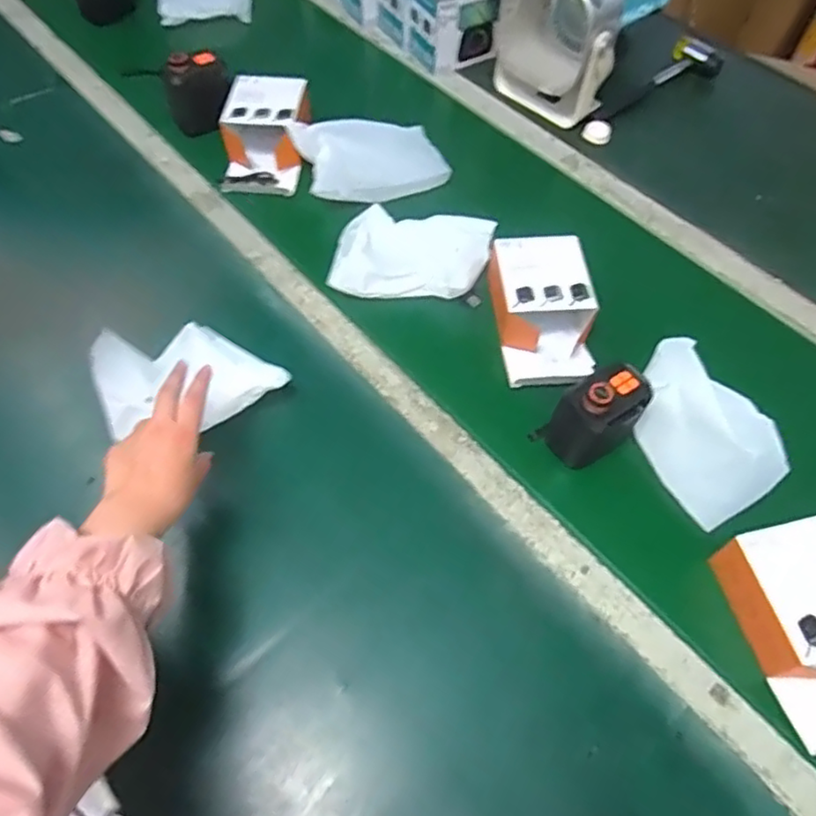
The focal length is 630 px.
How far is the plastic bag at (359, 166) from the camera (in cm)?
84.1
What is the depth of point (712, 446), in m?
0.636
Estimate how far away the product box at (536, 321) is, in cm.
72.3
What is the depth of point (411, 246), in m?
0.759
